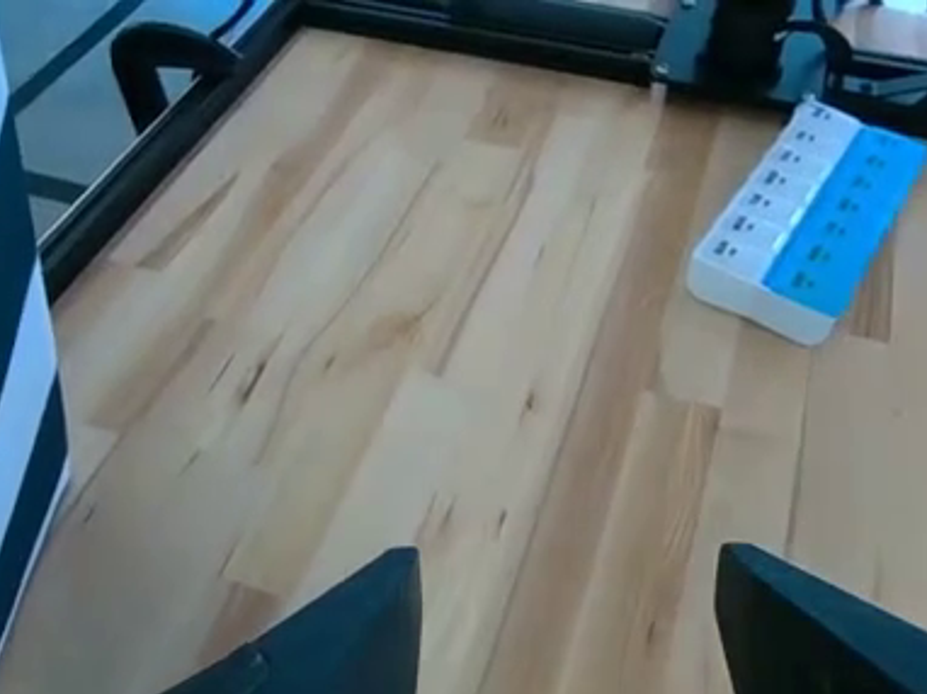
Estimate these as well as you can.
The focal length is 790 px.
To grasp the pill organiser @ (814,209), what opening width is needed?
Approx. 92 mm
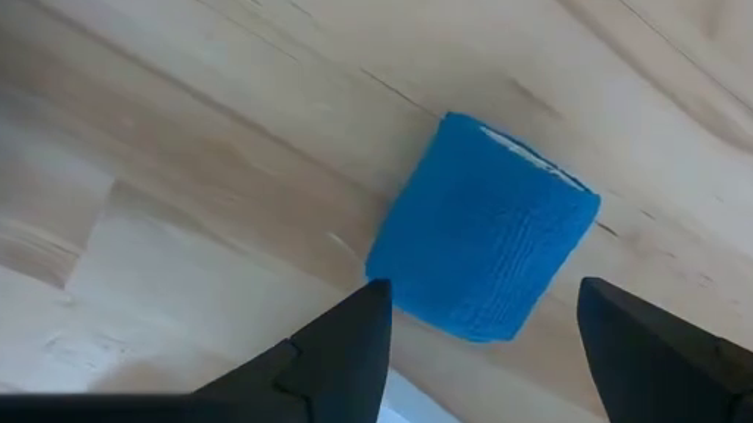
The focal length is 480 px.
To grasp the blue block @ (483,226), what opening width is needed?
Approx. 48 mm
